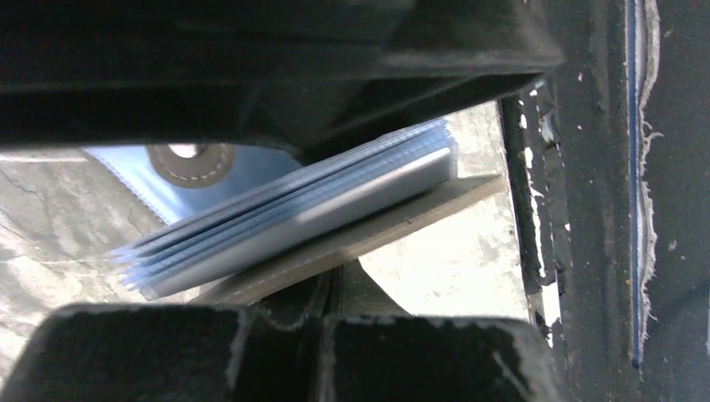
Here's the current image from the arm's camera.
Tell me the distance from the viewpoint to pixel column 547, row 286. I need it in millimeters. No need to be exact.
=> 205
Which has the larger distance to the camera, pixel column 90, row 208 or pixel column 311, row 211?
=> pixel column 90, row 208
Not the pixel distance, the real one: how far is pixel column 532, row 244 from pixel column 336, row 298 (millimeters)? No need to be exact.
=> 150
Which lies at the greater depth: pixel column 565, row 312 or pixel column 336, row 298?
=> pixel column 565, row 312
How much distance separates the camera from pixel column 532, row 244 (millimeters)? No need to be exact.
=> 195
